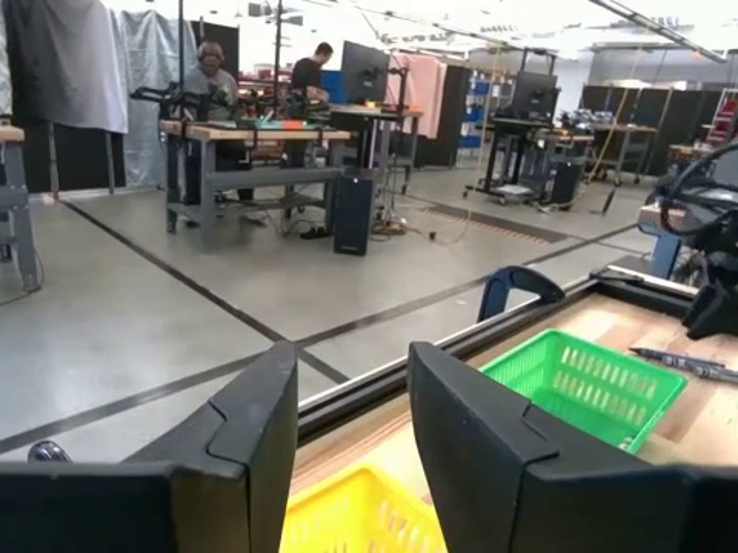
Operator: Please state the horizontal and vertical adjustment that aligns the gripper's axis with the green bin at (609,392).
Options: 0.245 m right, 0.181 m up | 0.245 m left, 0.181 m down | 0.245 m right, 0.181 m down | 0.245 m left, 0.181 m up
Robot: 0.245 m right, 0.181 m down
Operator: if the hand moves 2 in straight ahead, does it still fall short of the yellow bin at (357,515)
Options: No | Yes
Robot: Yes
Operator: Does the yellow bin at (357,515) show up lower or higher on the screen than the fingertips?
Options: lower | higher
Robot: lower
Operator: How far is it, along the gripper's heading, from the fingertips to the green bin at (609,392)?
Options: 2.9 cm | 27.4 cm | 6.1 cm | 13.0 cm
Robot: 27.4 cm
